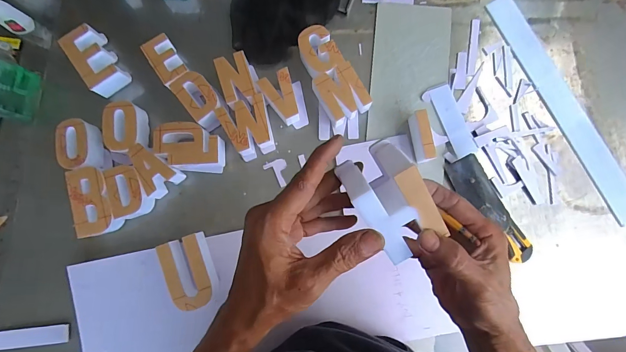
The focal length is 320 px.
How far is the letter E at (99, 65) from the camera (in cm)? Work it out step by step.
Opposite edges: (74, 29), (116, 92)
True size ≈ 13.5 cm
Size in pixels = √((116 − 74)² + (92 − 29)²) = 76 px
Depth = focal length × true size / size in pixels = 320 × 13.5 / 76 = 56.8 cm
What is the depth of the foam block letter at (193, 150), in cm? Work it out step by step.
Opposite edges: (152, 147), (225, 147)
True size ≈ 12.4 cm
Size in pixels = 225 − 152 = 73 px
Depth = focal length × true size / size in pixels = 320 × 12.4 / 73 = 54.4 cm
